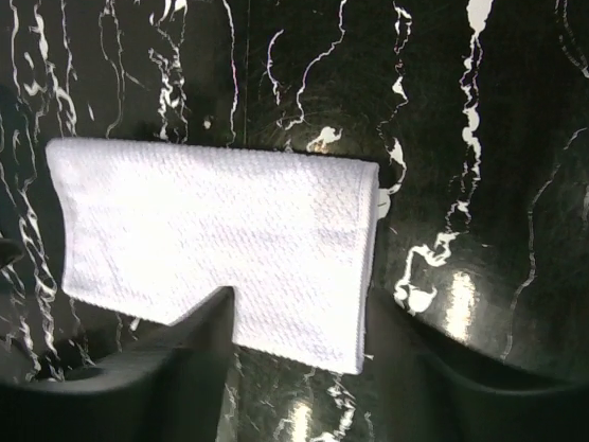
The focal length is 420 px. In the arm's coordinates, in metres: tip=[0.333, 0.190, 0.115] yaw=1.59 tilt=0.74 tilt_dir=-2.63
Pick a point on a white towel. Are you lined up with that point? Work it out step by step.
White towel: at (170, 223)
Going straight down, the gripper lands at: (365, 243)
Gap right in the picture ≈ -0.134 m
Gap up in the picture ≈ 0.003 m
Picture right, in the arm's axes = (cos(yaw), sin(yaw)) = (cos(1.59), sin(1.59)) = (-0.019, 1.000)
Picture up, in the arm's axes = (-sin(yaw), cos(yaw)) = (-1.000, -0.019)
Move = gap right · picture right + gap up · picture up = -0.134 · (-0.019, 1.000) + 0.003 · (-1.000, -0.019) = (0.000, -0.134) m
Target = tip + move = (0.333, 0.190) + (0.000, -0.134) = (0.333, 0.056) m
Length of the move = √(0.000² + (-0.134)²) = 0.134 m
Lined up (within 0.02 m)? 0.134 ≥ 0.02, so no
